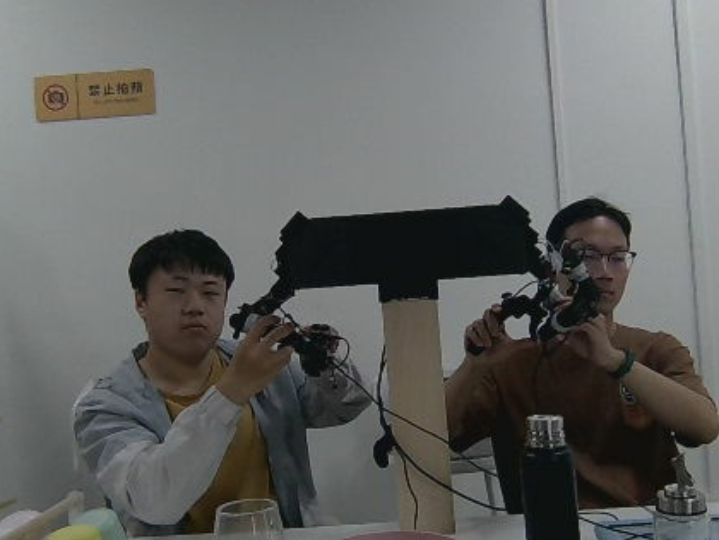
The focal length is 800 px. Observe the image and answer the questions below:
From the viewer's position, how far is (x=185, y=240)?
1.548m

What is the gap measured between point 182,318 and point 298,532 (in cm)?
46.3

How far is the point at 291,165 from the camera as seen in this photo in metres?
2.627

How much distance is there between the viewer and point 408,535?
993mm

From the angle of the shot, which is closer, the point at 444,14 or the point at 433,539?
the point at 433,539

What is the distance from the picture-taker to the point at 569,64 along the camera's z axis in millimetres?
2600

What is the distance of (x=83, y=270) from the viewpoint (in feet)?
8.653

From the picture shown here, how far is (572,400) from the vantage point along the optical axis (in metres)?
1.748

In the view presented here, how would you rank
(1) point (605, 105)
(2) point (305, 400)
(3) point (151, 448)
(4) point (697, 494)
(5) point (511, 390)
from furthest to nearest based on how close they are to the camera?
(1) point (605, 105)
(5) point (511, 390)
(2) point (305, 400)
(3) point (151, 448)
(4) point (697, 494)

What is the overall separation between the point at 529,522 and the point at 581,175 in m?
1.756

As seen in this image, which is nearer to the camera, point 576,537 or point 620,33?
point 576,537

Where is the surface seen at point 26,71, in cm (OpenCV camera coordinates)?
(-109.7, -65.3, 267.9)

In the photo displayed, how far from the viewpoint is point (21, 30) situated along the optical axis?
8.816 feet

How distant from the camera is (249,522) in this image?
30.76 inches

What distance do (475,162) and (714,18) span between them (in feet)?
2.936

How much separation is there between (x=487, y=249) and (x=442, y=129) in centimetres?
136.1

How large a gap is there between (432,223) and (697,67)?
1688 mm

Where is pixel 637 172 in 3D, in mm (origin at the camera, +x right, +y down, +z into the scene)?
(898, -314, 2574)

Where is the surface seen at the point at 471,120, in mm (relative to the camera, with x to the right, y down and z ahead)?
(365, -483, 2609)

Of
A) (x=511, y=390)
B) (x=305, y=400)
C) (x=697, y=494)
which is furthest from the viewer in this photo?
(x=511, y=390)

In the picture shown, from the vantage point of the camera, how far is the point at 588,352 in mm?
1588

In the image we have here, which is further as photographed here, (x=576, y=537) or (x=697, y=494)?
(x=576, y=537)

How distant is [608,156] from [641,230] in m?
0.260
